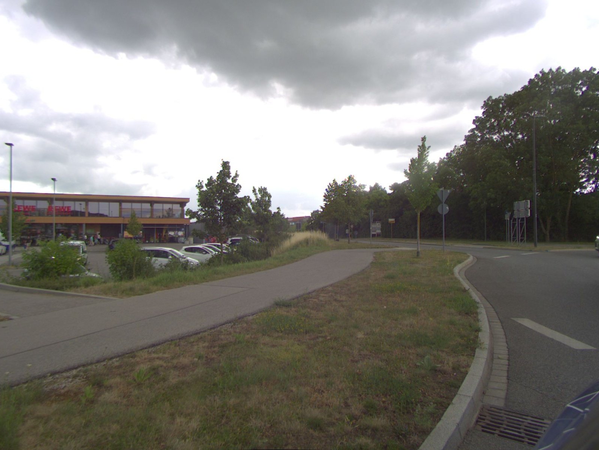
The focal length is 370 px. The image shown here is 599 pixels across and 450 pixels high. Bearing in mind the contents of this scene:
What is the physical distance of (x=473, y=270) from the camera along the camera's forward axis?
12.0 meters

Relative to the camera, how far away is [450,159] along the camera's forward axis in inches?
2554

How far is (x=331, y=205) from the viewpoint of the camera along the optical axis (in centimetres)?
3959

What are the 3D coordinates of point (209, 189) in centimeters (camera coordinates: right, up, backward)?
(-468, 178, -1900)

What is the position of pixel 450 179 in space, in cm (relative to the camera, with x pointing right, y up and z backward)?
(2191, 634, -5542)

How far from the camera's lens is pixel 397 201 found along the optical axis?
6374 cm

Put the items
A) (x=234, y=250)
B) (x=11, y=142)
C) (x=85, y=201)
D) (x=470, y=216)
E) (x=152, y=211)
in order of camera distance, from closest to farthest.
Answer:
(x=234, y=250) < (x=11, y=142) < (x=470, y=216) < (x=85, y=201) < (x=152, y=211)

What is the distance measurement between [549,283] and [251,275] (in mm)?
7495

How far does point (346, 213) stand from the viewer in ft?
110

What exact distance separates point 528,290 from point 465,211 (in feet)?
138

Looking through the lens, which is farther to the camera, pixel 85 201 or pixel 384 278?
pixel 85 201

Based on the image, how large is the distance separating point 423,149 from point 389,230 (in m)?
52.7

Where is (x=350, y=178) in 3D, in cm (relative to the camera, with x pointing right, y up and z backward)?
(469, 415, -3454)

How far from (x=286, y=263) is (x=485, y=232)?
3787 cm

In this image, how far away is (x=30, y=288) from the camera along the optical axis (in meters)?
8.92

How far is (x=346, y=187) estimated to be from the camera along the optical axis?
34499 millimetres

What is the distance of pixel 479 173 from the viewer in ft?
136

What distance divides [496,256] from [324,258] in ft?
25.5

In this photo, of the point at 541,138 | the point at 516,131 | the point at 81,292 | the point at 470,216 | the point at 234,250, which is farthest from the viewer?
the point at 470,216

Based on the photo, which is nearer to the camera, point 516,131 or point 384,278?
point 384,278

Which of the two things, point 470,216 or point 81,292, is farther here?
point 470,216

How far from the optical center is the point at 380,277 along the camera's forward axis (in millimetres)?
9749

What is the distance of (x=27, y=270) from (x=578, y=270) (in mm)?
17054
